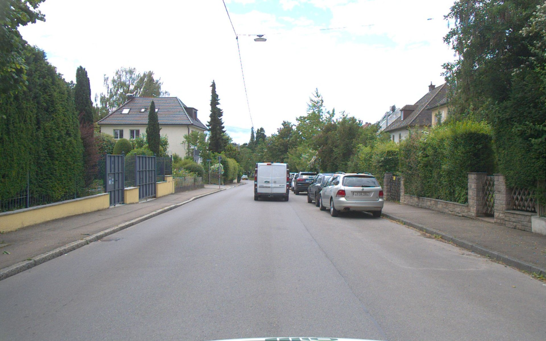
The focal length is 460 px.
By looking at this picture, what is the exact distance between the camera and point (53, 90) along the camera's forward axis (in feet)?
42.0

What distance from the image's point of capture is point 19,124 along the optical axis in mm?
10814

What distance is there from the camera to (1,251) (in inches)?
330

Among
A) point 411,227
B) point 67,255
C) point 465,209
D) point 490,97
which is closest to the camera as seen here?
point 67,255

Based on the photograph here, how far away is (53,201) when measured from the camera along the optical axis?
12.8 meters

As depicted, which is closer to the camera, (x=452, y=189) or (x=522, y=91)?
(x=522, y=91)

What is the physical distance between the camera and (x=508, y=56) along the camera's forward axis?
11056mm

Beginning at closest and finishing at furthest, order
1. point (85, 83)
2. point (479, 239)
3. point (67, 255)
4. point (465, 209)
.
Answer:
point (67, 255) < point (479, 239) < point (465, 209) < point (85, 83)

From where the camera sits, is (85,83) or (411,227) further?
(85,83)

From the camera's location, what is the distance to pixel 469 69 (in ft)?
38.6

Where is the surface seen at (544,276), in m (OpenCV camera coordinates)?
(3.94, 1.53, 6.78)

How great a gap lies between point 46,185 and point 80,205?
2.20m

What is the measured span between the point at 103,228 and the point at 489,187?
11259 millimetres

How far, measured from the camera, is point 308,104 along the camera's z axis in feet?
178

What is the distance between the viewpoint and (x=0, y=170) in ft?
33.0

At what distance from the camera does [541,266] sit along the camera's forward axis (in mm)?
6996

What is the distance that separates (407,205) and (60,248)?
14.0 meters

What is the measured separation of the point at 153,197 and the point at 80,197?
32.6ft

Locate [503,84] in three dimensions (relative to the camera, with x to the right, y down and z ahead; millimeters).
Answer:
(5523, -1944, 11232)

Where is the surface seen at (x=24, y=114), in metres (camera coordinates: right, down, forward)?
(-6.13, -1.24, 11.14)

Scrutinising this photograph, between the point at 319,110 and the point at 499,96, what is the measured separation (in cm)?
4337

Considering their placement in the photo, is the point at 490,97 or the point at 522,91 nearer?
the point at 522,91

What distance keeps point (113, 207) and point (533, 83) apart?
1423 cm
